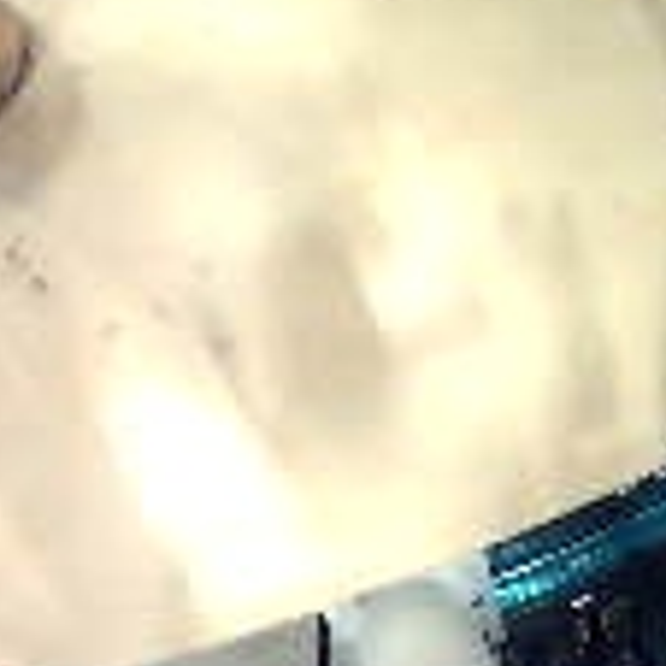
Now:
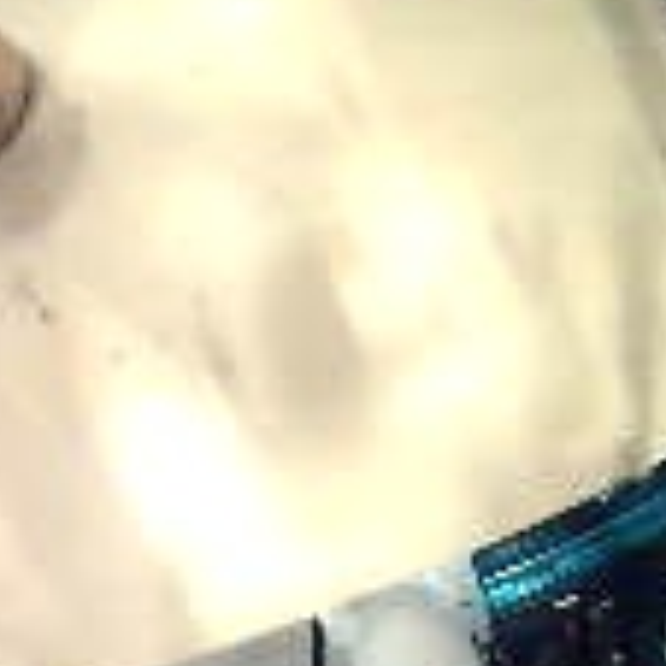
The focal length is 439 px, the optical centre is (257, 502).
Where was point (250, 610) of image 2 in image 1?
[254, 604]
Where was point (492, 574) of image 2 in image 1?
[504, 571]
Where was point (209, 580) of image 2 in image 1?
[207, 570]
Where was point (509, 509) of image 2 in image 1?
[525, 506]
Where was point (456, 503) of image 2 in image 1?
[470, 498]
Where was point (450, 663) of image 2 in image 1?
[460, 664]
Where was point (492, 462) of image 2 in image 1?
[509, 451]
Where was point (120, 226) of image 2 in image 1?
[119, 195]
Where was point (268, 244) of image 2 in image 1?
[274, 213]
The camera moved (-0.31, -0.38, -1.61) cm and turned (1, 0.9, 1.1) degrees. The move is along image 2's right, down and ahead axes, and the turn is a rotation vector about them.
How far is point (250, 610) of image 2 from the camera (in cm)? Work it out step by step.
Match in image 1: (254, 604)
Lens distortion: small
Corrected for the turn = (254, 604) rotated by (-1, -0.9, -1.1) degrees = (249, 612)
Disparity in y = 612 - 610 = 2 px, too small to triangulate
Depth by eye: about 32.8 cm
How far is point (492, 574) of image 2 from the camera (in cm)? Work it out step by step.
Match in image 1: (504, 571)
Lens distortion: too large to triangulate
Depth by eye: about 36.8 cm
